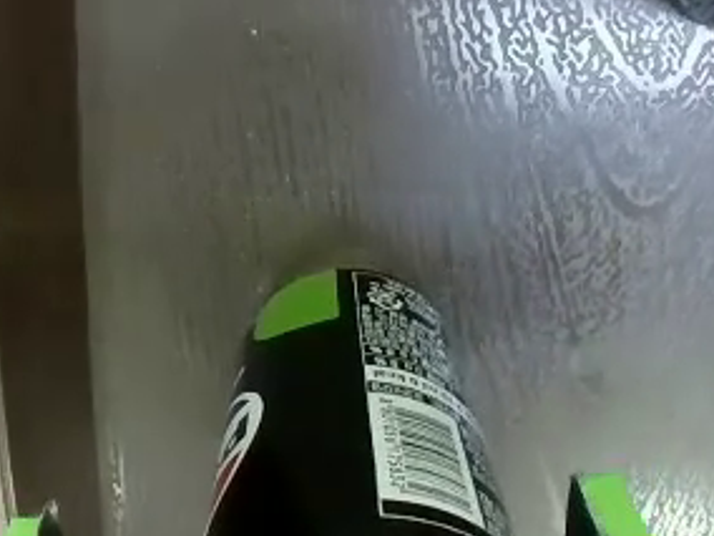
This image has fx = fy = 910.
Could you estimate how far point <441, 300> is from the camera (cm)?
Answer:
About 22.1 centimetres
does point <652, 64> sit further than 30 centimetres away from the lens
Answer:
No
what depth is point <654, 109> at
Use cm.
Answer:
About 20.8 centimetres
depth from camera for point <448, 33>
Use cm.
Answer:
About 19.8 centimetres
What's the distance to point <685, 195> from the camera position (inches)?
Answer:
About 8.5 inches
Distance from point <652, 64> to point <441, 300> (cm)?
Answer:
About 7.6 centimetres
